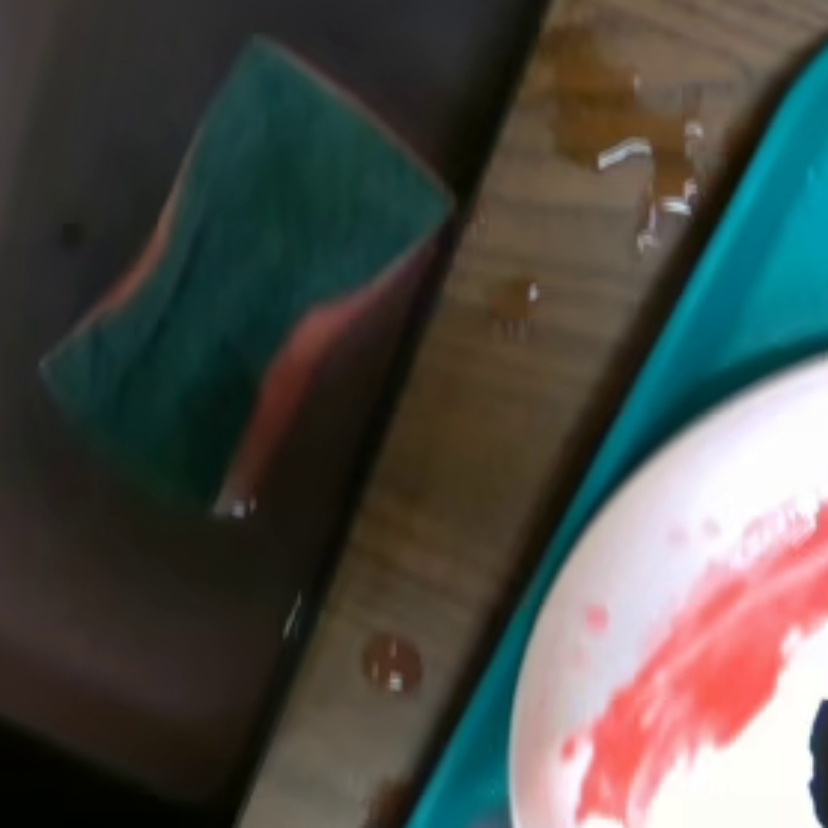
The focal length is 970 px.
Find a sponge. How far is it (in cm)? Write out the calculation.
Position in the image: (305, 209)
Opposite edges: (117, 463), (363, 107)
Size in the image = √((363 - 117)² + (463 - 107)²) = 433 px
Real size ≈ 9.0 cm
Distance from the camera = focal length · real size / size in the image = 970 · 9.0 / 433 = 20.2 cm
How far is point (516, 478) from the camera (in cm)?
22.3
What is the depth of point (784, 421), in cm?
19.3
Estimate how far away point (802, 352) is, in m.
0.21
